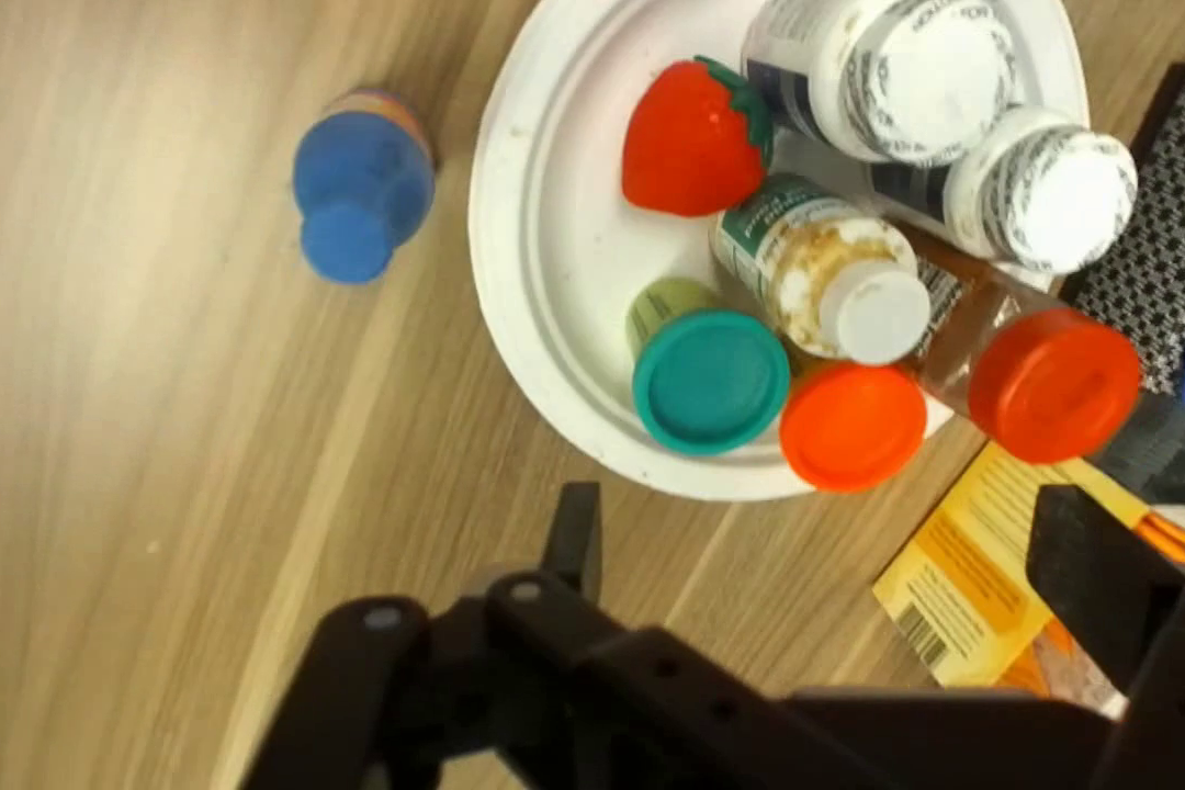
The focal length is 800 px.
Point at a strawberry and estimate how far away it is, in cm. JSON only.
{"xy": [700, 124], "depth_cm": 22.8}
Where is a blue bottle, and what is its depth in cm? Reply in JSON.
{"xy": [363, 166], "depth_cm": 17.7}
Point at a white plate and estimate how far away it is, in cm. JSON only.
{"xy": [573, 250], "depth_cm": 27.8}
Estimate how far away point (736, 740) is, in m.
0.080
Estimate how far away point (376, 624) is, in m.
0.104
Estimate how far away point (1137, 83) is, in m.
0.302
